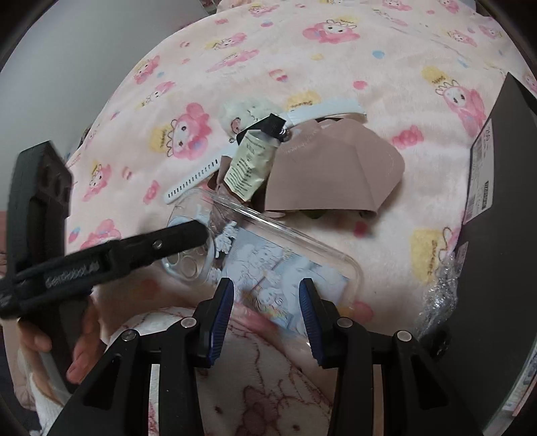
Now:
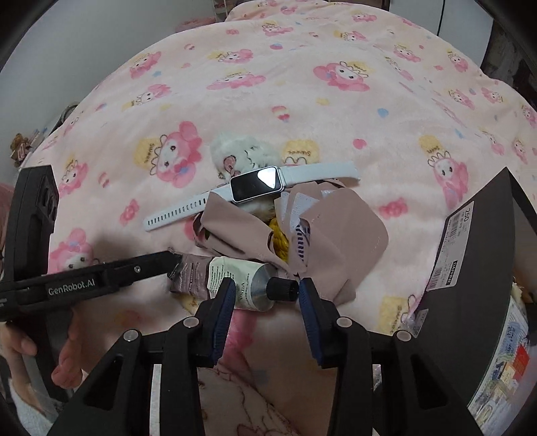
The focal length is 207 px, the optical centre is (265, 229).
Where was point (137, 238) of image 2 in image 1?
[159, 213]
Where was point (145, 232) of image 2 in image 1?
[166, 205]
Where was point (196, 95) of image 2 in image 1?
[197, 80]
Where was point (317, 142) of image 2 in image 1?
[317, 91]
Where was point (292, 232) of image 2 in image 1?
moved
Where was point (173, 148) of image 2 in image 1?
[184, 128]
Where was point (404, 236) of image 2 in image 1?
[426, 164]
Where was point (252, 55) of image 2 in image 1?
[245, 37]
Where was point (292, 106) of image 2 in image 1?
[288, 67]
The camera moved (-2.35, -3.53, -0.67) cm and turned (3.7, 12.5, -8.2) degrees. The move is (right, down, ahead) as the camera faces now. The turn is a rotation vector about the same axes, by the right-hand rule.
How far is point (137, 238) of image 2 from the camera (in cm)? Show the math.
Match in image 1: (159, 213)
Lens distortion: too large to triangulate
Estimated depth ~ 19.4 cm
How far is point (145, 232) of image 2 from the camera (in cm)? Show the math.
Match in image 1: (166, 205)
Lens distortion: too large to triangulate
Estimated depth ~ 19.6 cm
